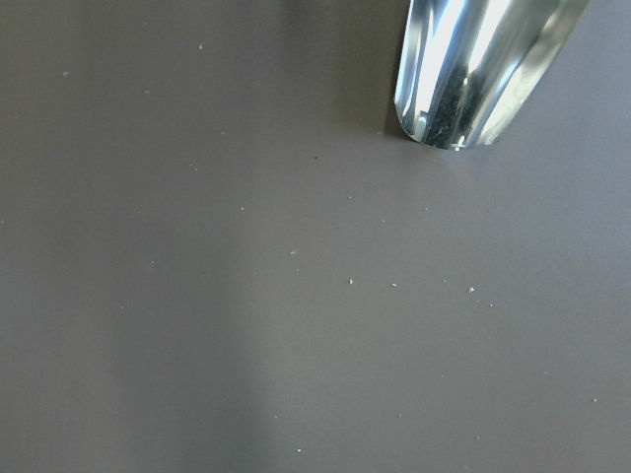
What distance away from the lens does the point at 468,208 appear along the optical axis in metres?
0.299

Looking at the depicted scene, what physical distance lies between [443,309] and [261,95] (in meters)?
0.183

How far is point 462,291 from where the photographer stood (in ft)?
0.999

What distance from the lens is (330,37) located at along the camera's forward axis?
28.2cm

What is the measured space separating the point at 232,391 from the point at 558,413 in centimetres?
22.7

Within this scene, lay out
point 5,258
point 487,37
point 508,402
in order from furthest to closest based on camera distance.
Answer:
point 508,402 > point 5,258 > point 487,37

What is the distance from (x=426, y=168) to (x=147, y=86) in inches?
7.17

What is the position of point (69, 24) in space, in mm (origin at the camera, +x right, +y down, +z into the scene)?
(-149, -127, 274)

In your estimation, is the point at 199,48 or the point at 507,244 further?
the point at 507,244

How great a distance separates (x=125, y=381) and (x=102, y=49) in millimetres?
211

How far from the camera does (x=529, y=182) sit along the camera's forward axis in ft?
0.980

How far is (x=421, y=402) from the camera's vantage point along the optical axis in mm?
312

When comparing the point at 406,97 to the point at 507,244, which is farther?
the point at 507,244

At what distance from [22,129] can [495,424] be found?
365 mm

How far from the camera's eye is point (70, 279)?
291mm

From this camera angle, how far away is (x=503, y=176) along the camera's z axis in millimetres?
297

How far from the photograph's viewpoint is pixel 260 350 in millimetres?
302

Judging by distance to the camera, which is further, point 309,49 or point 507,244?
point 507,244

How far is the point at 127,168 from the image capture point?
11.23 inches

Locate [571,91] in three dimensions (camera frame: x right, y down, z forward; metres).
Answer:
(0.164, -0.093, 0.293)

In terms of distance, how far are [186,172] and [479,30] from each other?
195 millimetres

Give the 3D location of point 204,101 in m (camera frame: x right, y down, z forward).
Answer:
(-0.070, -0.083, 0.283)

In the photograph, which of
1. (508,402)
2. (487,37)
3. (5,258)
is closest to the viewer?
(487,37)
